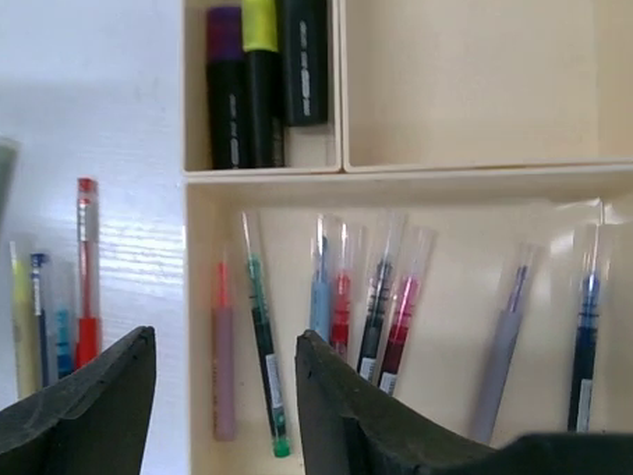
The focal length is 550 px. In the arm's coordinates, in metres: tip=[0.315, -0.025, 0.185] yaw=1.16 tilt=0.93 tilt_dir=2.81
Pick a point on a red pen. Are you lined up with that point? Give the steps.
Red pen: pixel (91, 238)
Spot straight below the gripper: (268, 318)
Gap right in the picture ≈ -0.107 m
Gap up in the picture ≈ 0.048 m
Picture right, in the arm's axes = (cos(yaw), sin(yaw)) = (cos(1.16), sin(1.16)) = (0.399, 0.917)
Picture up, in the arm's axes = (-sin(yaw), cos(yaw)) = (-0.917, 0.399)
Move = gap right * picture right + gap up * picture up = -0.107 * (0.399, 0.917) + 0.048 * (-0.917, 0.399) = (-0.087, -0.079) m
New position = tip + move = (0.315, -0.025) + (-0.087, -0.079) = (0.228, -0.104) m
Distance to move = sqrt((-0.087)^2 + (-0.079)^2) = 0.118 m
Lined up (within 0.02 m)? 0.118 >= 0.02, so no
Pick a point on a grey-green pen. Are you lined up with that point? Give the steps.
Grey-green pen: pixel (4, 152)
Spot straight below the gripper: (268, 318)
Gap right in the picture ≈ -0.163 m
Gap up in the picture ≈ 0.103 m
Picture right, in the arm's axes = (cos(yaw), sin(yaw)) = (cos(1.16), sin(1.16)) = (0.399, 0.917)
Picture up, in the arm's axes = (-sin(yaw), cos(yaw)) = (-0.917, 0.399)
Move = gap right * picture right + gap up * picture up = -0.163 * (0.399, 0.917) + 0.103 * (-0.917, 0.399) = (-0.159, -0.108) m
New position = tip + move = (0.315, -0.025) + (-0.159, -0.108) = (0.156, -0.133) m
Distance to move = sqrt((-0.159)^2 + (-0.108)^2) = 0.192 m
Lined up (within 0.02 m)? 0.192 >= 0.02, so no
